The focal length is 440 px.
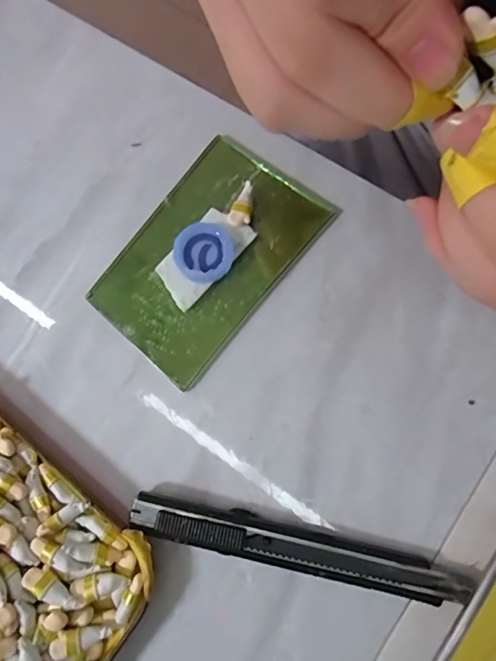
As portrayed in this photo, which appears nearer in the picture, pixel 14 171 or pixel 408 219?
pixel 408 219

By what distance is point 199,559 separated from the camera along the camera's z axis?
181mm

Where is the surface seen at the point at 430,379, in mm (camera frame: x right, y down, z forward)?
(78, 21, 189)

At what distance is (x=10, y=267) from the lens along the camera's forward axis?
0.213 meters

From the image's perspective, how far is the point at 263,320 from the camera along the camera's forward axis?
200mm

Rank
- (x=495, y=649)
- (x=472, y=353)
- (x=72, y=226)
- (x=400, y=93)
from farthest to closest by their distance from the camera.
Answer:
(x=72, y=226)
(x=472, y=353)
(x=495, y=649)
(x=400, y=93)

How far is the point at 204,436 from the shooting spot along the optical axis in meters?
0.192

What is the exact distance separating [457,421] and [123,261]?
0.537 feet

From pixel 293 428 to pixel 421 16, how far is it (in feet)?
0.479

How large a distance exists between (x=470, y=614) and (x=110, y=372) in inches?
6.58

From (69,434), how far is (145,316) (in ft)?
0.204

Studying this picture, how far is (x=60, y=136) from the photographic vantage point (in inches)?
8.88

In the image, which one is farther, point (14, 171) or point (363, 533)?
point (14, 171)

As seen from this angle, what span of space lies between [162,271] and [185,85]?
100mm

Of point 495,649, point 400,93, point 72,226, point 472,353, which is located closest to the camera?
point 400,93

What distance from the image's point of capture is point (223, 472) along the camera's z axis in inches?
7.41

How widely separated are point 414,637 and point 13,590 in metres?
0.152

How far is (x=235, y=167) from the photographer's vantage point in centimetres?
20.9

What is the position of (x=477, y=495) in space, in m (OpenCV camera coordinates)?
(0.094, 0.067, 0.181)

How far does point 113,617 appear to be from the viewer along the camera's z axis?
17.3cm

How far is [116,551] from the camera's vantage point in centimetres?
17.5

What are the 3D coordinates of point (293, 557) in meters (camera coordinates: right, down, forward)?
(0.018, 0.089, 0.173)
